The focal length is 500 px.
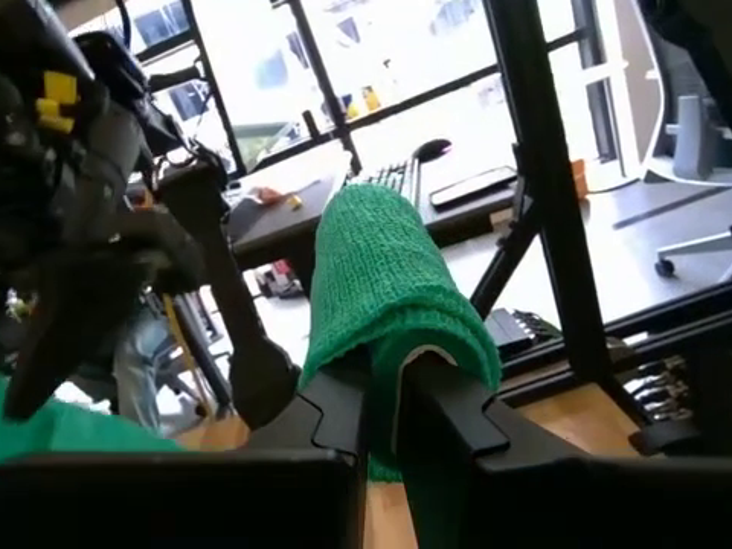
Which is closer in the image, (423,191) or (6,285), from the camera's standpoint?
(6,285)

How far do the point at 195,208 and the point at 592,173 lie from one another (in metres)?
3.095

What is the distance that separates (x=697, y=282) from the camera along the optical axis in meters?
1.924

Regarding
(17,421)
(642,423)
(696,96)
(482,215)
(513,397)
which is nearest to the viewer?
(17,421)

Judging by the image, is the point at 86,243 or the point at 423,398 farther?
the point at 86,243

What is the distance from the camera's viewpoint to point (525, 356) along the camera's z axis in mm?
639

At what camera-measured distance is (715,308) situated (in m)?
0.613

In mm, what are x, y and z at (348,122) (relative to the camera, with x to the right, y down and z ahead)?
(-119, -969, 3162)

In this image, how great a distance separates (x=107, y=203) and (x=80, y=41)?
92 millimetres

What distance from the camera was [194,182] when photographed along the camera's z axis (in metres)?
0.595

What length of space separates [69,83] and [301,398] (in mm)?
257

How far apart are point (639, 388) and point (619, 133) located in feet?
9.106

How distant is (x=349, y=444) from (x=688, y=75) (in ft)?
6.517

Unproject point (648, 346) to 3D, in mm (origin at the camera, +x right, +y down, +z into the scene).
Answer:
(322, 83, 587)

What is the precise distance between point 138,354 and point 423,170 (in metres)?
1.648

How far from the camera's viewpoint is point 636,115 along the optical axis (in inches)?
107.60

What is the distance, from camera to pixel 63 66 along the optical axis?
24.3cm

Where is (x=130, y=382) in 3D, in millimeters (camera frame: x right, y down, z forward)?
(-1065, 486, 2136)

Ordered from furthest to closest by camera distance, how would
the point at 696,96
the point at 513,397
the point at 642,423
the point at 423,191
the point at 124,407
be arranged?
the point at 124,407
the point at 696,96
the point at 423,191
the point at 513,397
the point at 642,423

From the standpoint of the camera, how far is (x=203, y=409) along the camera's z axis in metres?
2.386

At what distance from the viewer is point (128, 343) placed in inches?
86.68

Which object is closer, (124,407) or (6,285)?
(6,285)

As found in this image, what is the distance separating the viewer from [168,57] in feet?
9.846
